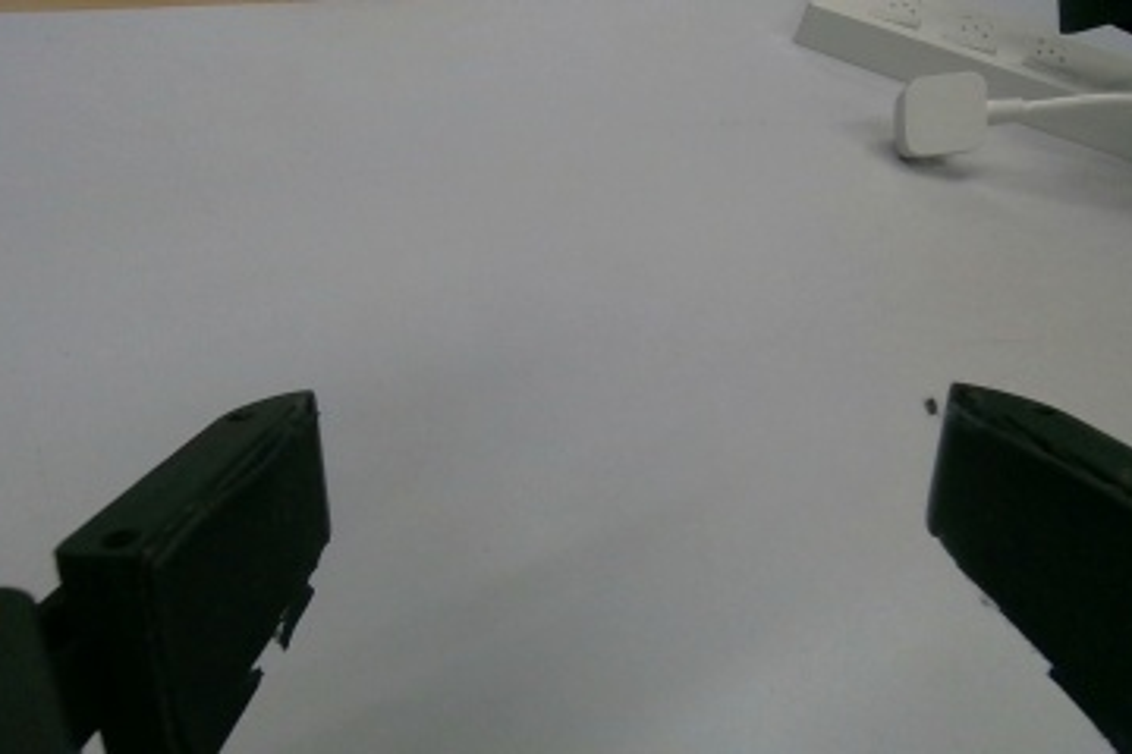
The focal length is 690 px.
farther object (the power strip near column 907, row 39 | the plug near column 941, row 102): power strip
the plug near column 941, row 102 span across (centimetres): 4
